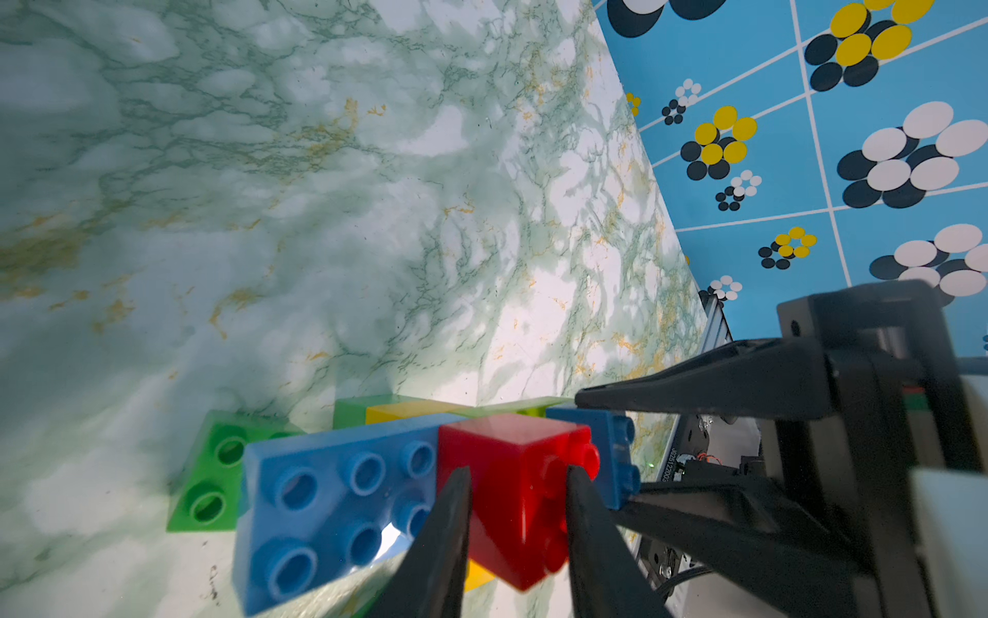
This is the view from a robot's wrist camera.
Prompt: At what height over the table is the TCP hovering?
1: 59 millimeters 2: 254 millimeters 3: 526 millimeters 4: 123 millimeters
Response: 4

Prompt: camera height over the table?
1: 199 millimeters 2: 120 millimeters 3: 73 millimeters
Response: 1

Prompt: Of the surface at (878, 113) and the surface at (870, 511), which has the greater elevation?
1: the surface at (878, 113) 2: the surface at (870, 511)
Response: 1

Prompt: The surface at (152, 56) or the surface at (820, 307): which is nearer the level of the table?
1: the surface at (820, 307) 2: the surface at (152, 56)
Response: 2

